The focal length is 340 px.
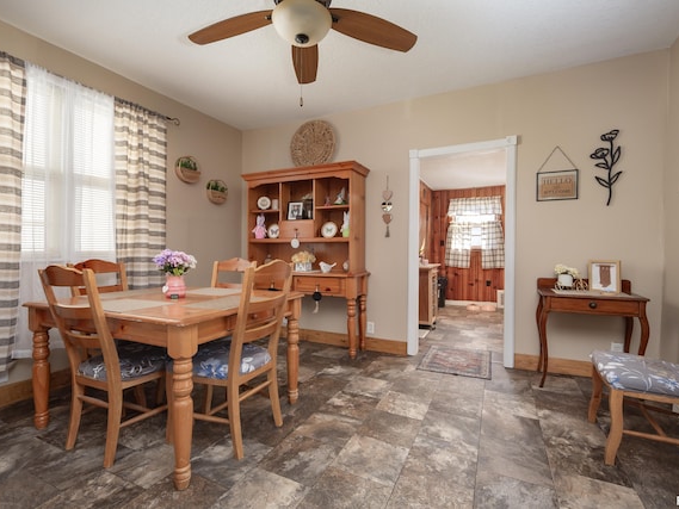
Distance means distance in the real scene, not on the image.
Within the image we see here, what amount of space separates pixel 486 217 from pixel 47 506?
23.1ft

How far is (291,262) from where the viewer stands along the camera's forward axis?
12.3ft

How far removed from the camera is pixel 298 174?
3512 millimetres

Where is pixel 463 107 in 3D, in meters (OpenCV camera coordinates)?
(1.14, -1.35, 3.19)

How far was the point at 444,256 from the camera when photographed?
724 cm

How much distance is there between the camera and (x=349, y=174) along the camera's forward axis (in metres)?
3.30

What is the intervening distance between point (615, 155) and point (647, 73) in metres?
0.62

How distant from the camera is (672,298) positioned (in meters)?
2.43

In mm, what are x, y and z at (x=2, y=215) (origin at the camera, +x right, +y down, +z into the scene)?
(-2143, -250, 2143)

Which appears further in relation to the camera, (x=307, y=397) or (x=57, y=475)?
(x=307, y=397)

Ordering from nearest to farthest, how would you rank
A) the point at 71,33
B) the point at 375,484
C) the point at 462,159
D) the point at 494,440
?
the point at 375,484, the point at 494,440, the point at 71,33, the point at 462,159

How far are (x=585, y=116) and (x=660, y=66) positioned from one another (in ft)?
1.74

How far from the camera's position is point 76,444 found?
1767 millimetres

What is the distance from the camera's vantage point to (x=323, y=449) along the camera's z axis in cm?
177

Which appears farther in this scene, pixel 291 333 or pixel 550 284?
pixel 550 284

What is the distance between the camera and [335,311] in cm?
381

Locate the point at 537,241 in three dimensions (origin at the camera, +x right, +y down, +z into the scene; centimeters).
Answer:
(167, -11, 294)

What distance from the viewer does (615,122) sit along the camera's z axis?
2706mm

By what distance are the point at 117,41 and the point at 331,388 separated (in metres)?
2.95

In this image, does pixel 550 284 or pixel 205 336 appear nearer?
pixel 205 336

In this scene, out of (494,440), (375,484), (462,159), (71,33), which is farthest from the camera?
(462,159)

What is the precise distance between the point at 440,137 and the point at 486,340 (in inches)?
94.1

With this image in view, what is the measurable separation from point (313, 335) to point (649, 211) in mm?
3169
